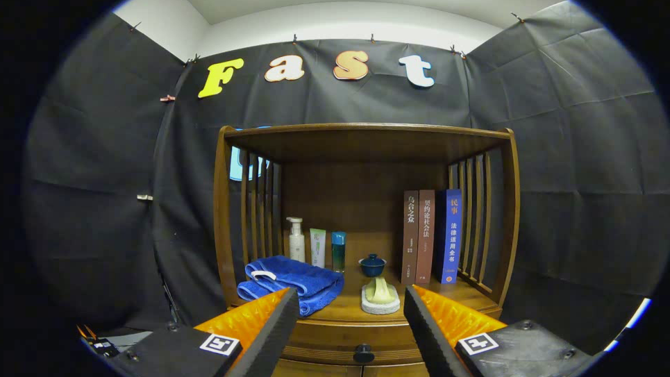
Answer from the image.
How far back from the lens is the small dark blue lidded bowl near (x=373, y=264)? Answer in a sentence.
The photo places the small dark blue lidded bowl near (x=373, y=264) at a depth of 0.556 metres.
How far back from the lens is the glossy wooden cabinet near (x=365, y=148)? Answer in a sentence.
The photo places the glossy wooden cabinet near (x=365, y=148) at a depth of 0.497 metres.
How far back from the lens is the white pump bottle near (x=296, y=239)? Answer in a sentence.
The photo places the white pump bottle near (x=296, y=239) at a depth of 0.599 metres.
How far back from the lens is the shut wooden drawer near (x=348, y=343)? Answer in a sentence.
The photo places the shut wooden drawer near (x=348, y=343) at a depth of 0.322 metres.
